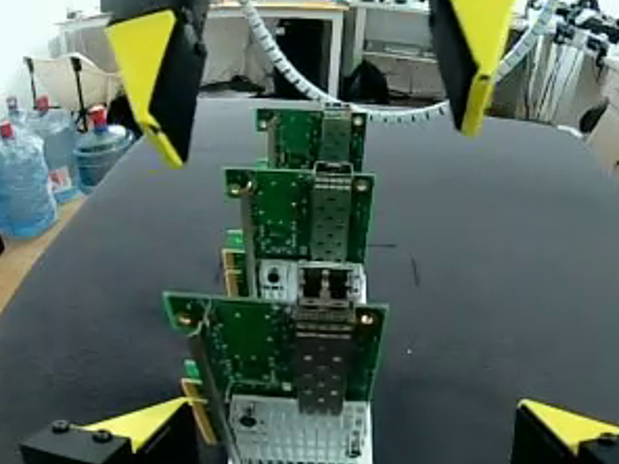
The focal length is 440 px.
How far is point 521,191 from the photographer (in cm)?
47.9

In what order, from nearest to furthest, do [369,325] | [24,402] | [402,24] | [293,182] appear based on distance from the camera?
[369,325], [293,182], [24,402], [402,24]

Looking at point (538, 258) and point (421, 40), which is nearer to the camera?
point (538, 258)

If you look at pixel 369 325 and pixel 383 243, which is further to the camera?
pixel 383 243

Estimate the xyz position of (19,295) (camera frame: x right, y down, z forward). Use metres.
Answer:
(-0.256, 0.053, 0.323)

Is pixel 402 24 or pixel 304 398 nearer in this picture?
pixel 304 398

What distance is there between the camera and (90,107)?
1.858m

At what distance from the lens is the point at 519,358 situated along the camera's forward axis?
0.933 ft

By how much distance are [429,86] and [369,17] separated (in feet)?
2.013

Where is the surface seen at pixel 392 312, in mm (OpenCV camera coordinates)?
(62, 61, 325)

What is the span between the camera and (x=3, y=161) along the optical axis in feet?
4.685

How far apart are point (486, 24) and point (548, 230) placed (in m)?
0.364

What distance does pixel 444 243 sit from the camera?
15.60 inches

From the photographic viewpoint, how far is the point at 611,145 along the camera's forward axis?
1.658 m

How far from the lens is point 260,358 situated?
13.8 cm

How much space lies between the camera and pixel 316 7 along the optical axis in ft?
6.904

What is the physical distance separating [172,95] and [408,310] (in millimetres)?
247

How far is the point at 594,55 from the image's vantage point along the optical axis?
1707 mm

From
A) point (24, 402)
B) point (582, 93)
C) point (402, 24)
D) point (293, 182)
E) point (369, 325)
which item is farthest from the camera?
point (402, 24)

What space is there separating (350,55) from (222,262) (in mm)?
2322

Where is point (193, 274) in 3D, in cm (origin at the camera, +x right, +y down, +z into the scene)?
(-9.7, 3.5, 35.5)

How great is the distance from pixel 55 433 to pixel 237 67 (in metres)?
3.122

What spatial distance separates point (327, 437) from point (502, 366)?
0.581 ft
